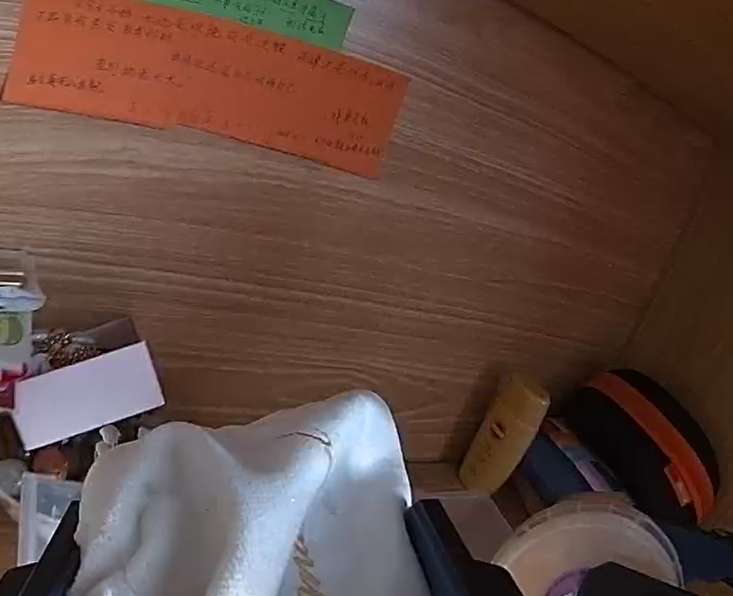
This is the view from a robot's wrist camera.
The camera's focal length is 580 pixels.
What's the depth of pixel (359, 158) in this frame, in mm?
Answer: 311 mm.
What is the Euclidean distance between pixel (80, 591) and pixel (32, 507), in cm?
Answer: 15 cm.
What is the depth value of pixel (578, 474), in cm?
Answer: 40 cm.
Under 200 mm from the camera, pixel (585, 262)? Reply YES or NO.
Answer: NO.
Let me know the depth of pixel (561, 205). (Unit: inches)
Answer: 15 in.
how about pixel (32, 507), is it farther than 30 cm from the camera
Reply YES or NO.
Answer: NO.
